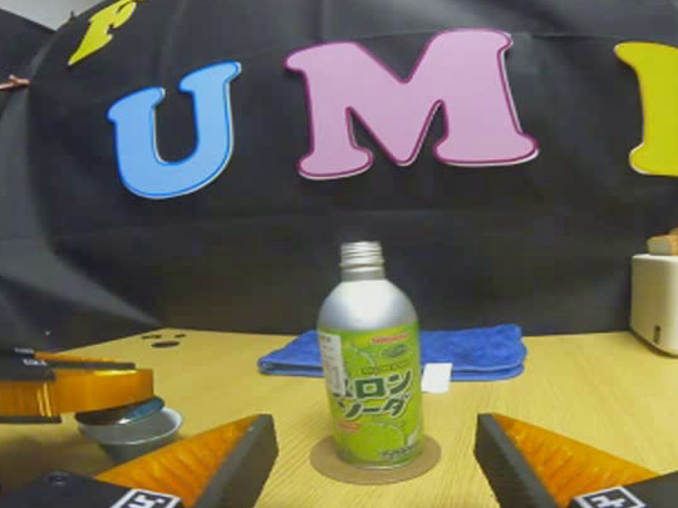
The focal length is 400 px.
### Do you know how wide the green label is? In mm, please. A rough figure will do. Number only.
58

### What's the camera's distance to the round tan coaster? In mm, please. A rough figure will do. Number only.
281

